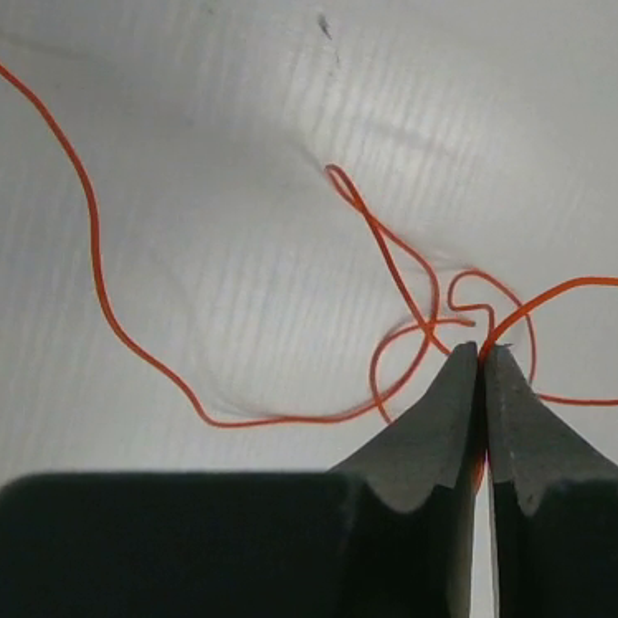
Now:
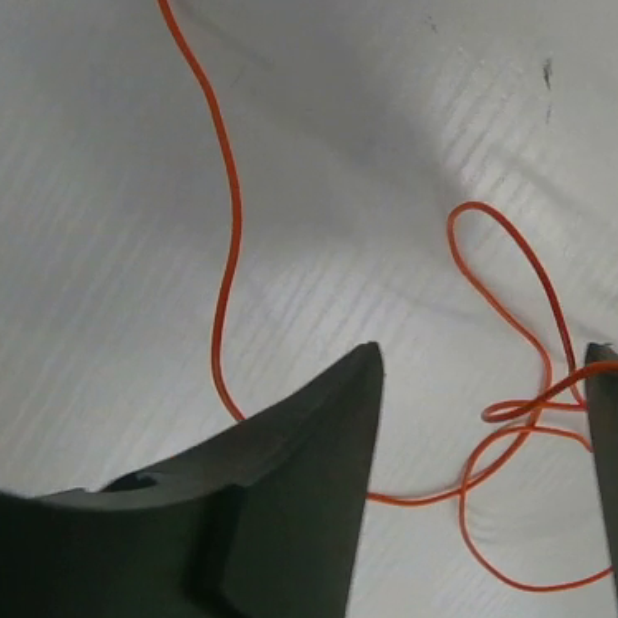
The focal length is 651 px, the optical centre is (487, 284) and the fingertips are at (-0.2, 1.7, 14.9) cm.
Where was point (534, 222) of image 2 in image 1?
[357, 153]
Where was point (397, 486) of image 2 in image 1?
[322, 407]
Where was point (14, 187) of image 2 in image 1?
out of view
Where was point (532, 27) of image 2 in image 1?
out of view
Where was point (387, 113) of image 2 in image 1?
[198, 91]
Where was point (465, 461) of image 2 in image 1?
[372, 375]
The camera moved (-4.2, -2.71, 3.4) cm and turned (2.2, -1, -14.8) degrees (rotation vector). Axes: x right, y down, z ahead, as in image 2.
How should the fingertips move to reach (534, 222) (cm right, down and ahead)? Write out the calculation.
Match in image 1: (357, 153)
Lens distortion: small
With the camera's turn undone = (357, 153) rotated by (-2.2, 1, 14.8) degrees = (404, 152)
Parallax in x = 404 - 534 = -130 px
Pixels from centre = 404 - 487 = -83 px
Depth = (focal length · move right - pixels from centre · move ahead) / parallax = (651 · (-4.2) - (-83) · 3.4) / (-130) = (-2734.2 - (-282.2)) / (-130) = -2452 / (-130) = 18.9 cm
Right of the camera = (x - centre x) · depth / focal length = (534 - 487) · 18.9 / 651 = 1.4 cm
Down from the camera = (y - centre y) · depth / focal length = (222 - 284) · 18.9 / 651 = -1.8 cm
From the fingertips = (right, down, depth) - fingertips = (1.4, -1.8, 18.9) - (-0.2, 1.7, 14.9) = (1.6, -3.5, 4.0) cm
Between the fingers? no
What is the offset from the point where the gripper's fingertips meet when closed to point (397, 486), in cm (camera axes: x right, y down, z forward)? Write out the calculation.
Match in image 1: (322, 407)
Lens distortion: small
With the camera's turn undone = (322, 407) rotated by (-2.2, 1, 14.8) degrees = (304, 387)
Parallax in y = 387 - 486 = -99 px
Pixels from centre = 387 - 284 = 103 px
Depth = (focal length · move down - pixels from centre · move ahead) / parallax = (651 · (-2.71) - 103 · 3.4) / (-99) = (-1764.21 - 350.2) / (-99) = -2114.41 / (-99) = 21.4 cm
Right of the camera = (x - centre x) · depth / focal length = (397 - 487) · 21.4 / 651 = -3.0 cm
Down from the camera = (y - centre y) · depth / focal length = (486 - 284) · 21.4 / 651 = 6.6 cm
From the fingertips = (right, down, depth) - fingertips = (-3.0, 6.6, 21.4) - (-0.2, 1.7, 14.9) = (-2.8, 4.9, 6.5) cm
Between the fingers? no
